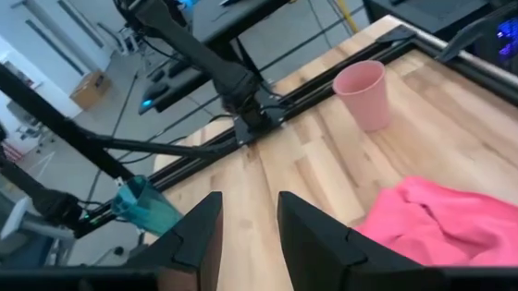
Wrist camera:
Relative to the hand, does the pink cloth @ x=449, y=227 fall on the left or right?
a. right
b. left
a
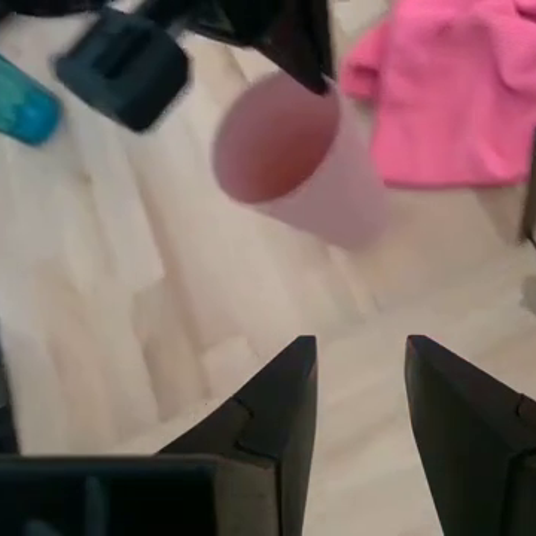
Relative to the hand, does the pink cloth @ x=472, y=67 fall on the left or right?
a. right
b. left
a
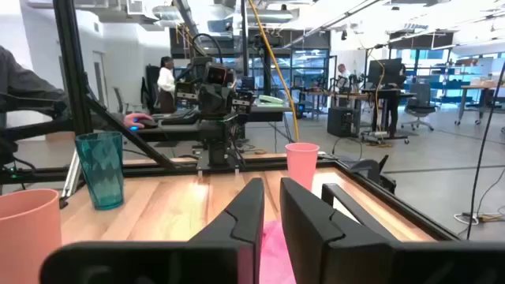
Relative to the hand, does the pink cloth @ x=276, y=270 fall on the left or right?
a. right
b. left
a
